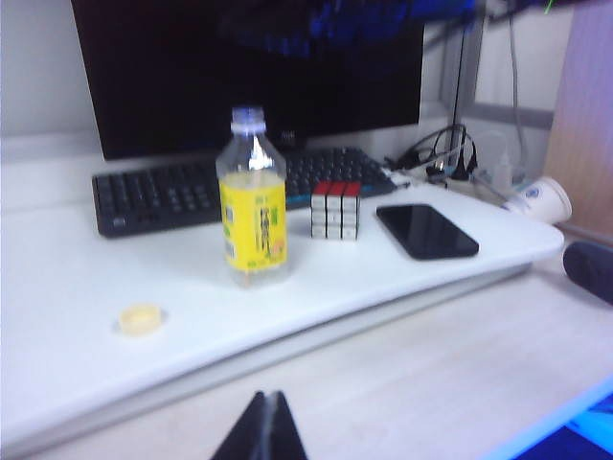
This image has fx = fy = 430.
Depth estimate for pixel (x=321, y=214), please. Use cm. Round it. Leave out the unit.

54

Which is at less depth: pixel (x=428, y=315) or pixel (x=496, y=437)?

pixel (x=496, y=437)

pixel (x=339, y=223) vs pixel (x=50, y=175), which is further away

pixel (x=50, y=175)

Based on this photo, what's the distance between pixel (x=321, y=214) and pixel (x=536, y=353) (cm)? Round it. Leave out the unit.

28

